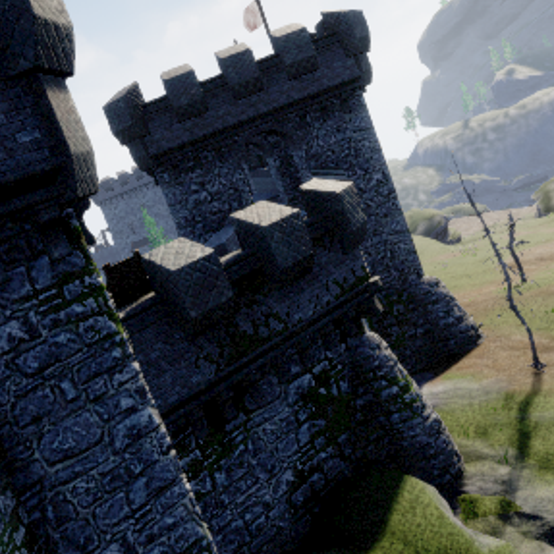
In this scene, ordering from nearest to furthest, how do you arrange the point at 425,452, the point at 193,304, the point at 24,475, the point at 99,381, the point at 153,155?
the point at 24,475, the point at 99,381, the point at 193,304, the point at 425,452, the point at 153,155

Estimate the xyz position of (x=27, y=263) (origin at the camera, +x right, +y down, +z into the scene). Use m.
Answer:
(-3.62, -0.20, 8.66)

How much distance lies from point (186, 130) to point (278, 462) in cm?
1468

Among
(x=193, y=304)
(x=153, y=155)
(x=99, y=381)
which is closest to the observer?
(x=99, y=381)

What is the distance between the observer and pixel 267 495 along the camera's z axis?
1735 cm

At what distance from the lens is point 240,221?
55.6 feet

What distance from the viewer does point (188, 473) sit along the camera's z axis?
1588 cm

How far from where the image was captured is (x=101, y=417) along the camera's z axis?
923cm

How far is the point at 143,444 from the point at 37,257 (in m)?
3.34

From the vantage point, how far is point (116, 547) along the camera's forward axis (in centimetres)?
927

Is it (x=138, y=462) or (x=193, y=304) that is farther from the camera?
(x=193, y=304)

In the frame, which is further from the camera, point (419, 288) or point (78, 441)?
point (419, 288)

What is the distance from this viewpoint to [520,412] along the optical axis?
72.0ft

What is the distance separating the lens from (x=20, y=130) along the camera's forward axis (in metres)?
8.22

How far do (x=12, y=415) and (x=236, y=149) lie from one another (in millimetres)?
19953

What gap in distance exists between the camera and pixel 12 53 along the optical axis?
7987 mm

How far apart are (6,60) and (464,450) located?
18.3 meters

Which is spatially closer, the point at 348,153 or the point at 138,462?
the point at 138,462

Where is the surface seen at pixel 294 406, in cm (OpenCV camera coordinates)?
(42, 370, 1810)

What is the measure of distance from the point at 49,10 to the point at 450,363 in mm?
22959

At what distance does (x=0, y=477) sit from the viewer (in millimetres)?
8108

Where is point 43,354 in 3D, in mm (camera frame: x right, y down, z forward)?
(-3404, 1106, 8737)

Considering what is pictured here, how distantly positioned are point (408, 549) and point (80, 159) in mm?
12968
